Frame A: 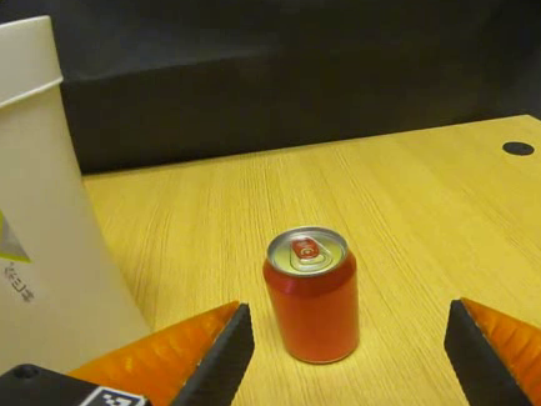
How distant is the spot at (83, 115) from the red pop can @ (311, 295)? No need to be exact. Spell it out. Forty-four centimetres
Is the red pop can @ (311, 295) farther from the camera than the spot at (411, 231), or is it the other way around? The spot at (411, 231)
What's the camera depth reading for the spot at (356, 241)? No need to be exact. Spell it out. Thirty-eight centimetres
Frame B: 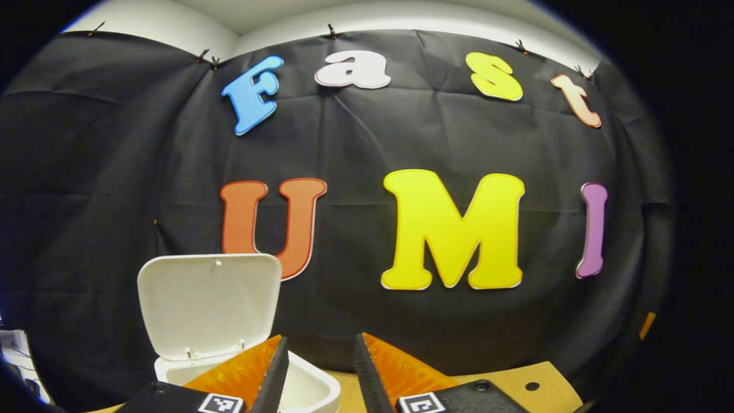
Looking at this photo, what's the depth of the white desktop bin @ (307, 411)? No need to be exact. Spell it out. Fifteen centimetres
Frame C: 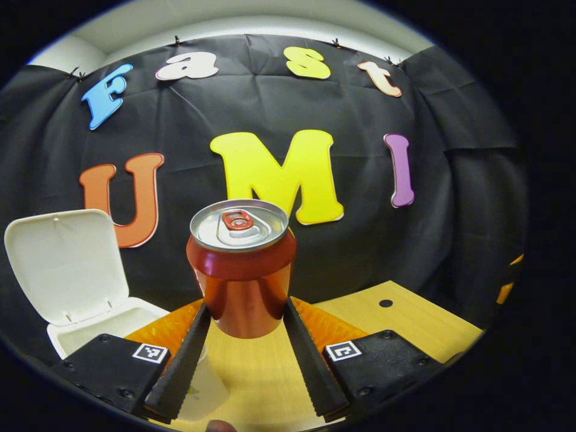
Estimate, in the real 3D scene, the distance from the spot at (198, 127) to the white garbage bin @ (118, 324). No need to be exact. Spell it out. Fifty-four centimetres
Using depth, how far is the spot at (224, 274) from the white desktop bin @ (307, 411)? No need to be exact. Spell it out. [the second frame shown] Twenty centimetres
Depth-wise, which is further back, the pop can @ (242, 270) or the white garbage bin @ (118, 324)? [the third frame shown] The white garbage bin
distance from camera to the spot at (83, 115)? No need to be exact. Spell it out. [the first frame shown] Fifty centimetres
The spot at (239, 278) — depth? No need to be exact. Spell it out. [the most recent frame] Eight centimetres
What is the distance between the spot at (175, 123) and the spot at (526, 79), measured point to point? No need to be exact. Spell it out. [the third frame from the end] Fifty-eight centimetres
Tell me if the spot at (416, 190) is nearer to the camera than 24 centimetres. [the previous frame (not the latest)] No
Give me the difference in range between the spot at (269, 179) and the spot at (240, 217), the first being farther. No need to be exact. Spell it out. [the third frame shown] Thirty-eight centimetres
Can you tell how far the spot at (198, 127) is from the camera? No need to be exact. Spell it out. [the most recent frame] Forty-three centimetres
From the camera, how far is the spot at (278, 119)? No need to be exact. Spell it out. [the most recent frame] Forty-eight centimetres
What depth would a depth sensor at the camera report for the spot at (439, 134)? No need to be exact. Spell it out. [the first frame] Fifty-seven centimetres
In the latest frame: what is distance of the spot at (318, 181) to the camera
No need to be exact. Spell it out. Fifty-one centimetres
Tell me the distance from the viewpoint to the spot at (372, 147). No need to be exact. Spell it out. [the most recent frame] Fifty-five centimetres
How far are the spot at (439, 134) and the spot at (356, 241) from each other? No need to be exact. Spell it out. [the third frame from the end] Thirty centimetres
